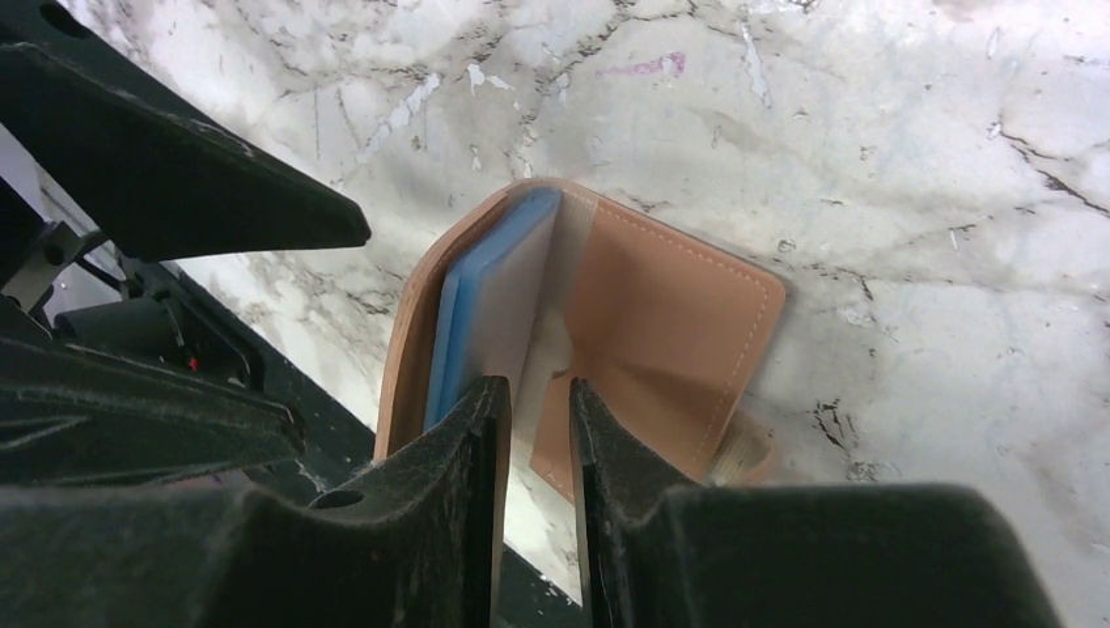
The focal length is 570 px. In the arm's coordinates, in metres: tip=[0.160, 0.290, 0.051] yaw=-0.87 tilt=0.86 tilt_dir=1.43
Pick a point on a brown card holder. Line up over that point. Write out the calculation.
Brown card holder: at (657, 310)
Where the gripper would land: (615, 352)
Gap right in the picture ≈ 0.015 m
Gap up in the picture ≈ 0.016 m
Picture right, in the arm's axes = (cos(yaw), sin(yaw)) = (cos(-0.87), sin(-0.87)) = (0.645, -0.764)
Picture up, in the arm's axes = (-sin(yaw), cos(yaw)) = (0.764, 0.645)
Move = gap right × picture right + gap up × picture up = 0.015 × (0.645, -0.764) + 0.016 × (0.764, 0.645) = (0.022, -0.001) m
New position = tip + move = (0.160, 0.290) + (0.022, -0.001) = (0.182, 0.289) m
Length of the move = √(0.022² + (-0.001)²) = 0.022 m
Lined up before the move (within 0.02 m)? 0.022 ≥ 0.02, so no
